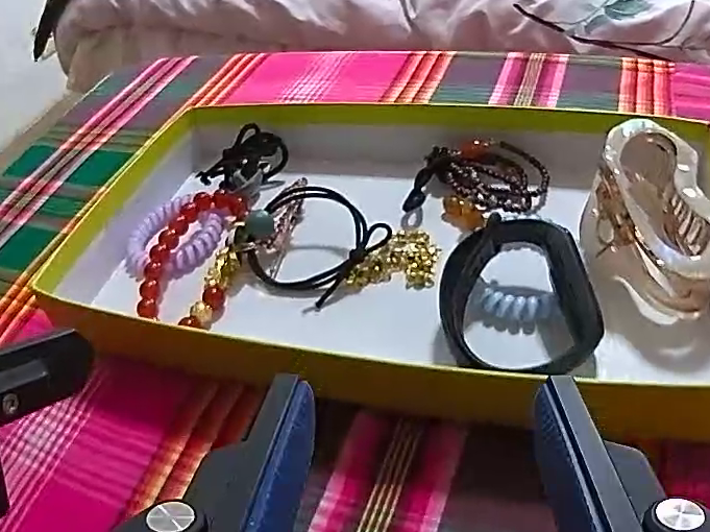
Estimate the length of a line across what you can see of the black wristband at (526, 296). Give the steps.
Real size ≈ 5.6 cm
Edges: (439, 296), (595, 296)
Size in the image = 595 - 439 = 156 px
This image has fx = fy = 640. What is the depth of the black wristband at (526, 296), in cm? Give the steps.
Depth = focal length · real size / size in the image = 640 · 5.6 / 156 = 23.0 cm
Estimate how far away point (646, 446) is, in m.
0.19
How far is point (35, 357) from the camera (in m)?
0.14
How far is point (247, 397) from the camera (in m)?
0.23
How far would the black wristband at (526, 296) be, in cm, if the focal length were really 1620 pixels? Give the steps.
Depth = focal length · real size / size in the image = 1620 · 5.6 / 156 = 58.2 cm
